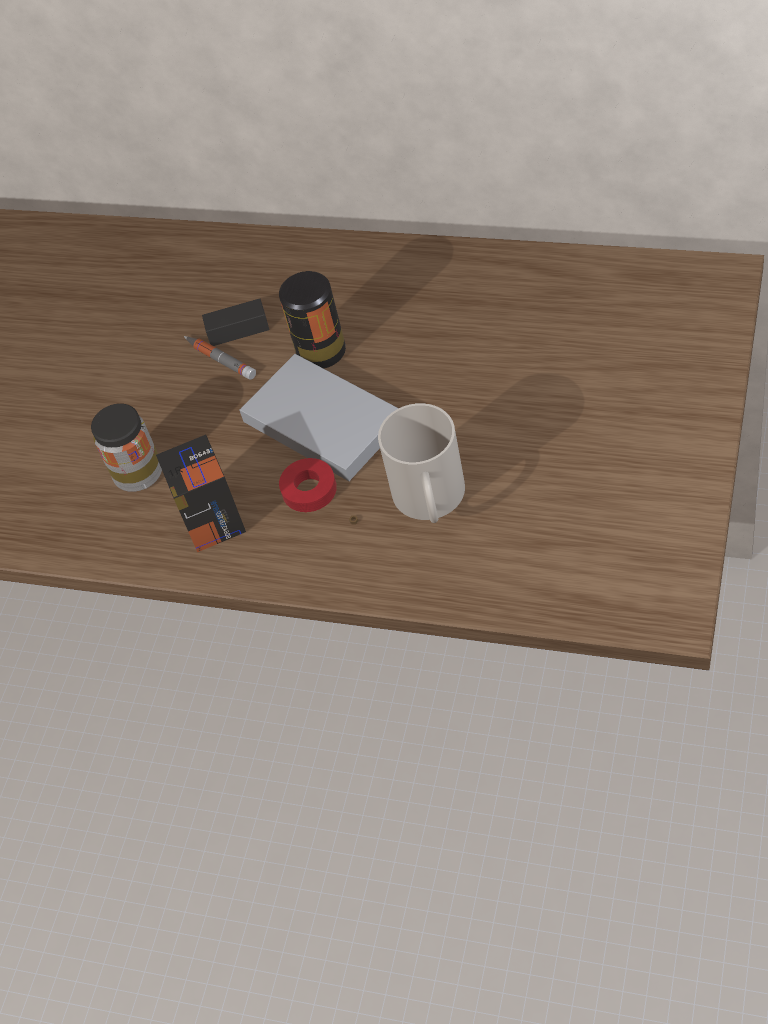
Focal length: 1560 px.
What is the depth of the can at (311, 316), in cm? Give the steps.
True span ≈ 13.0 cm
Endpoints: (299, 272), (325, 367)
Apparent span = √((325 − 299)² + (367 − 272)²) = 98 px
Depth = focal length × true span ÷ apparent span = 1560 × 13.0 ÷ 98 = 206.9 cm
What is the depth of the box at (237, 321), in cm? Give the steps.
True span ≈ 7.9 cm
Endpoints: (206, 330), (264, 314)
Apparent span = √((264 − 206)² + (330 − 314)²) = 60 px
Depth = focal length × true span ÷ apparent span = 1560 × 7.9 ÷ 60 = 205.4 cm
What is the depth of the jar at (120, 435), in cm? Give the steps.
True span ≈ 11.5 cm
Endpoints: (106, 407), (146, 487)
Apparent span = √((146 − 106)² + (487 − 407)²) = 89 px
Depth = focal length × true span ÷ apparent span = 1560 × 11.5 ÷ 89 = 201.6 cm
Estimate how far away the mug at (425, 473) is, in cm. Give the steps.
True span ≈ 14.2 cm
Endpoints: (409, 405), (437, 520)
Apparent span = √((437 − 409)² + (520 − 405)²) = 118 px
Depth = focal length × true span ÷ apparent span = 1560 × 14.2 ÷ 118 = 187.7 cm
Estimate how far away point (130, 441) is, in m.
1.884
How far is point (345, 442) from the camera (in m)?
1.920
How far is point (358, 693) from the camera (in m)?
2.678
